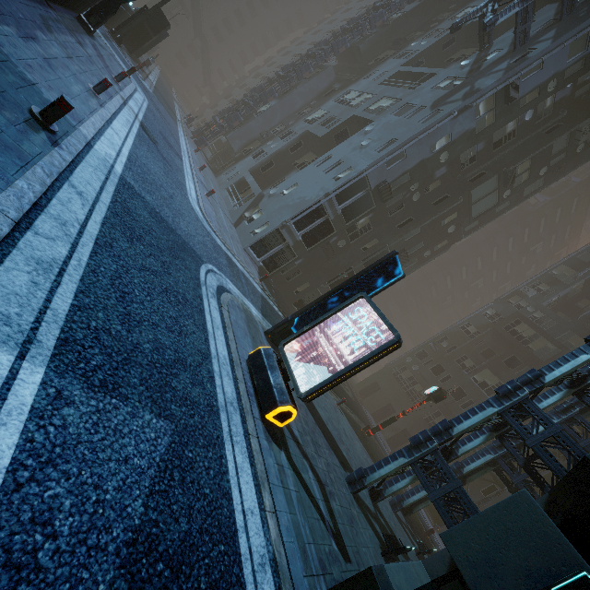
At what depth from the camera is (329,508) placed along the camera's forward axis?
678cm

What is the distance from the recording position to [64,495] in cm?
229

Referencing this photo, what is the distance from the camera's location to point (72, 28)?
11102mm

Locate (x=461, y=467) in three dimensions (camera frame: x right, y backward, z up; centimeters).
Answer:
(729, -1292, -757)

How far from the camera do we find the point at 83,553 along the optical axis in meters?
2.19

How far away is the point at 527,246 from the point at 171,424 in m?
66.1

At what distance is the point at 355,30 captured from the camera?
2709 centimetres

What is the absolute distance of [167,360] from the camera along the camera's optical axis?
449 cm

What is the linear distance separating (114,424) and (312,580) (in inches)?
157

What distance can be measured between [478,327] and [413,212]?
19309 mm

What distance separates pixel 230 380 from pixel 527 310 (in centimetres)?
3725

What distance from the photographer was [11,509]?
6.47ft

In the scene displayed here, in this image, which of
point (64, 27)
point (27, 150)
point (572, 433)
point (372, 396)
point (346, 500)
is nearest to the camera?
point (27, 150)

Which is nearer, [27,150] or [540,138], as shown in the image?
[27,150]

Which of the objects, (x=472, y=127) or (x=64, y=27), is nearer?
(x=64, y=27)

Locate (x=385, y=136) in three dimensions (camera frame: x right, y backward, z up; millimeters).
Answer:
(5603, -18203, 9756)

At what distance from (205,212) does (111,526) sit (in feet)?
42.3

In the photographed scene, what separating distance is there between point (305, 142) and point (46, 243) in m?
25.5

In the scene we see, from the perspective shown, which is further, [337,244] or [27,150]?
[337,244]

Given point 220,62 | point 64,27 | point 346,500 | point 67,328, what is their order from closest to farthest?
1. point 67,328
2. point 346,500
3. point 64,27
4. point 220,62

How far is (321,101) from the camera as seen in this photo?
27438 millimetres

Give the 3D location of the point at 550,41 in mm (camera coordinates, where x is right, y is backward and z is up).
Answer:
(14295, -16484, 14192)

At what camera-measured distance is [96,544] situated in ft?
7.53
